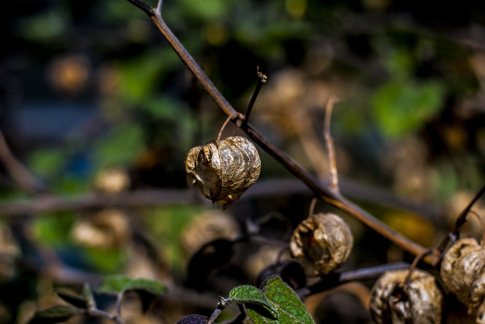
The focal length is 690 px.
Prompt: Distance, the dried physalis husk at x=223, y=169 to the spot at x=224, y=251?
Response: Approximately 56 mm

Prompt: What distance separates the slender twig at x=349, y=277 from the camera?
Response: Approximately 216 mm

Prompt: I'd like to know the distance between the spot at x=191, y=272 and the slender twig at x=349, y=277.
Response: Approximately 56 mm

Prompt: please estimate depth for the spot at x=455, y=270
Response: Approximately 205 mm

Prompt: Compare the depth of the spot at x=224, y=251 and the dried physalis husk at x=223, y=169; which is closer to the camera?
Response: The dried physalis husk at x=223, y=169

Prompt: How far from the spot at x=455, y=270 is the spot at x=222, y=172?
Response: Approximately 76 mm

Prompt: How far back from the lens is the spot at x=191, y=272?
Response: Approximately 238 mm

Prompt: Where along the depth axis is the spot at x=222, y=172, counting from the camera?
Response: Approximately 188 mm

